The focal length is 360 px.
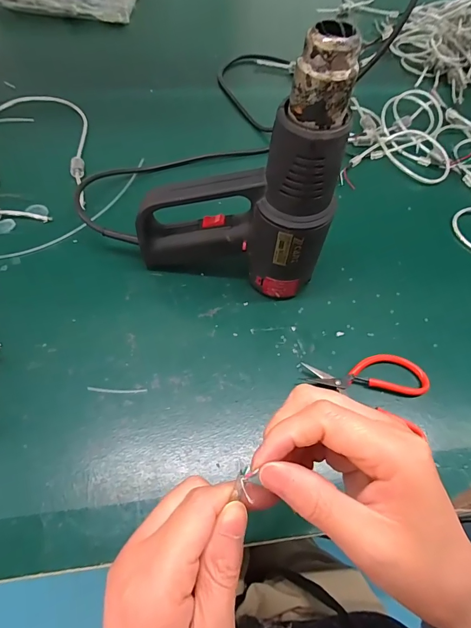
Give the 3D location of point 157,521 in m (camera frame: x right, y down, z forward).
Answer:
(-0.036, 0.094, 0.166)

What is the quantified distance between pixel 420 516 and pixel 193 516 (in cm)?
9.5

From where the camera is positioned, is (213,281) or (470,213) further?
(470,213)

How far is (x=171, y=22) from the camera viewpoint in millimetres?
707

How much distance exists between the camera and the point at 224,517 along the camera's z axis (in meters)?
0.163

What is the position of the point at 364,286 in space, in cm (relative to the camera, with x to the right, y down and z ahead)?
(14.3, -3.1, 40.4)

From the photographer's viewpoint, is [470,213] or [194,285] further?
[470,213]

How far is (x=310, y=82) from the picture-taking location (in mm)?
222

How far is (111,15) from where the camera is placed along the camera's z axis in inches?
25.94

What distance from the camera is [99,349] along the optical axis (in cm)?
34.7

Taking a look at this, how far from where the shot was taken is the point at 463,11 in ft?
2.020

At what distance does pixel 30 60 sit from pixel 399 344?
2.372 feet

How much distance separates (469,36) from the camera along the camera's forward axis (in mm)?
604

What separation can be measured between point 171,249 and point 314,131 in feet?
0.592

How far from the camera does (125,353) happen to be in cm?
34.7

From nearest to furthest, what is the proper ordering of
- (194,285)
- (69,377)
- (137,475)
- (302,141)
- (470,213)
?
(302,141), (137,475), (69,377), (194,285), (470,213)

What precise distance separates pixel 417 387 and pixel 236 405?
17.4 centimetres

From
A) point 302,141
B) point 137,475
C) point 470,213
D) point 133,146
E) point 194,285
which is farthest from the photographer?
point 133,146

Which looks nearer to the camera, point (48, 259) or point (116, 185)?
point (48, 259)

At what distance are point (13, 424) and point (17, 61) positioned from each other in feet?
2.024

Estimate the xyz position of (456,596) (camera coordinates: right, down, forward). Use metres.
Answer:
(0.090, 0.115, 0.148)

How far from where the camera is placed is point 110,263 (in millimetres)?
396

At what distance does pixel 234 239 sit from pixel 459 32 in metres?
0.606
